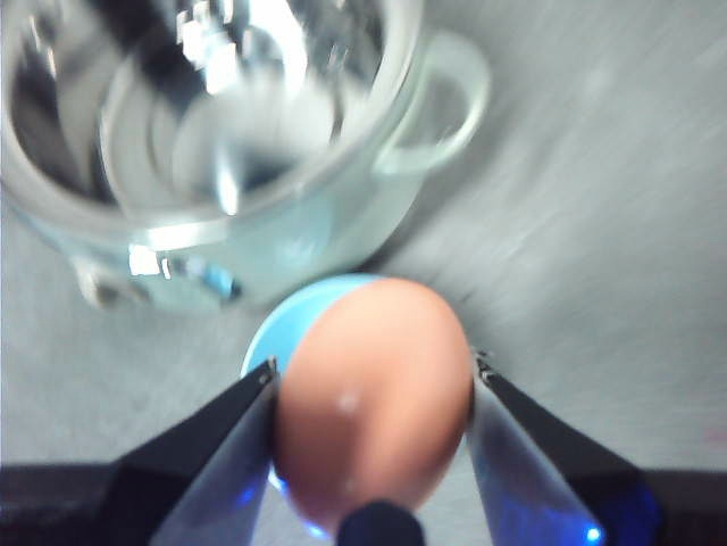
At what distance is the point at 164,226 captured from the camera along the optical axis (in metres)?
0.22

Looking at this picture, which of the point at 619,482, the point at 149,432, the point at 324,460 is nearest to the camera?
the point at 619,482

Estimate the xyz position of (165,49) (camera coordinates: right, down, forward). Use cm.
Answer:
(-13.2, -14.1, 32.7)

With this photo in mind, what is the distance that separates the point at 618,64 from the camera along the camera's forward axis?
1.210 ft

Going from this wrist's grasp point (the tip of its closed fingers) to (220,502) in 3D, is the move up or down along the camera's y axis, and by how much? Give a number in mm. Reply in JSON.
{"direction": "down", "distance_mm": 17}

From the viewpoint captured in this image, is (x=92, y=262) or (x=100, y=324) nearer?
(x=92, y=262)

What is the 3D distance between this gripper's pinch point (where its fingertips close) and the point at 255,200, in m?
0.11

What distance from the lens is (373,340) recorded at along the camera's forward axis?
4.45 inches

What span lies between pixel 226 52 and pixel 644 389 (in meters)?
0.34

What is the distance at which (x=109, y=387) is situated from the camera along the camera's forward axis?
0.34 meters

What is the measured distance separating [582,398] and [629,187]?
5.64 inches

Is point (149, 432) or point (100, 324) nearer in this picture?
point (149, 432)

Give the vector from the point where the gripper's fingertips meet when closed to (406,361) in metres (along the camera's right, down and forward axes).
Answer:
(0.007, -0.007, -0.023)

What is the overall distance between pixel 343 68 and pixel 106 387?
25.9 cm

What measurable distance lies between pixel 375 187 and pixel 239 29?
16.5 centimetres

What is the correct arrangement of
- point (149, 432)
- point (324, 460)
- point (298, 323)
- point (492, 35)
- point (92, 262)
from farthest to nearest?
1. point (492, 35)
2. point (149, 432)
3. point (298, 323)
4. point (92, 262)
5. point (324, 460)

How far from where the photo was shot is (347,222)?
255 millimetres

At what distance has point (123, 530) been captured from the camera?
6.7 centimetres

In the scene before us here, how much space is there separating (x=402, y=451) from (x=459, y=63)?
19.8 cm

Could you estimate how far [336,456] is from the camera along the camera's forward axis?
103 mm

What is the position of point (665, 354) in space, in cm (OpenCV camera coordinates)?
(17.5, 5.0, 30.8)

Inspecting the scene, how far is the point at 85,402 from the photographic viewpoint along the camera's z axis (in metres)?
0.34

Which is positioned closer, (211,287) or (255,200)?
(255,200)

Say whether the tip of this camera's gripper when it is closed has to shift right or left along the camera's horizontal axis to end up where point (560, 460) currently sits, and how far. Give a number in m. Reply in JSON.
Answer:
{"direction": "right", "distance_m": 0.031}

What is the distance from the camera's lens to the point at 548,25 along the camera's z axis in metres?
0.39

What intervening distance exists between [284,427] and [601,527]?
6.5cm

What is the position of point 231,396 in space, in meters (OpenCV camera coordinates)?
(-0.029, 0.026, 0.105)
